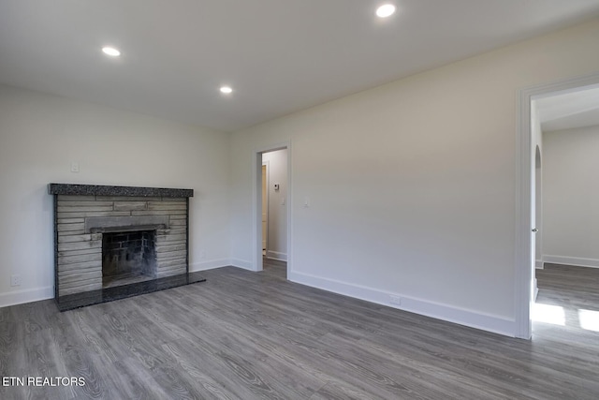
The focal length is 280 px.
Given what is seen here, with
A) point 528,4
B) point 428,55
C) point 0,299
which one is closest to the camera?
point 528,4

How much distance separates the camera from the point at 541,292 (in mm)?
3648

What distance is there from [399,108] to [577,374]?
2646mm

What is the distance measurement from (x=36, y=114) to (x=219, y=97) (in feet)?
7.31

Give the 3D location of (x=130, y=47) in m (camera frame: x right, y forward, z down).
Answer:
(-1.48, 2.44, -1.34)

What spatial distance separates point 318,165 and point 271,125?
4.14ft

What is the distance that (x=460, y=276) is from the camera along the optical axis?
105 inches

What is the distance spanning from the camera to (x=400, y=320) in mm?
2775

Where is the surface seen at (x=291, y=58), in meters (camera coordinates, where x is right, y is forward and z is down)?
(-0.08, 2.65, -1.35)

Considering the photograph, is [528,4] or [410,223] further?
[410,223]

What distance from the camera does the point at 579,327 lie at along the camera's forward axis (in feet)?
8.60

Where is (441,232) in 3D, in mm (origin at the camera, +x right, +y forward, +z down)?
(1434, 2807, 331)

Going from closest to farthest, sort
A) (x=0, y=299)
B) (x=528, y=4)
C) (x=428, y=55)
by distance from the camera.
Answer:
(x=528, y=4) → (x=428, y=55) → (x=0, y=299)

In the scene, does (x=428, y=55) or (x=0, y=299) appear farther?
(x=0, y=299)

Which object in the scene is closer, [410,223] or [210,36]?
[210,36]

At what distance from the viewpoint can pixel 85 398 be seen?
5.48 ft

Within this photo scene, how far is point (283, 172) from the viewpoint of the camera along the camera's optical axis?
5898 mm

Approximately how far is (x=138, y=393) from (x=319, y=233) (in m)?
2.63

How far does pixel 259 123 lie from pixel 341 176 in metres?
1.97

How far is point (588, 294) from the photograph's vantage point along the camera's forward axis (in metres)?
3.55

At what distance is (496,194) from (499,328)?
3.90ft

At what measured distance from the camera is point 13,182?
10.8 ft

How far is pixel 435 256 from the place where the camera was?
9.30 feet
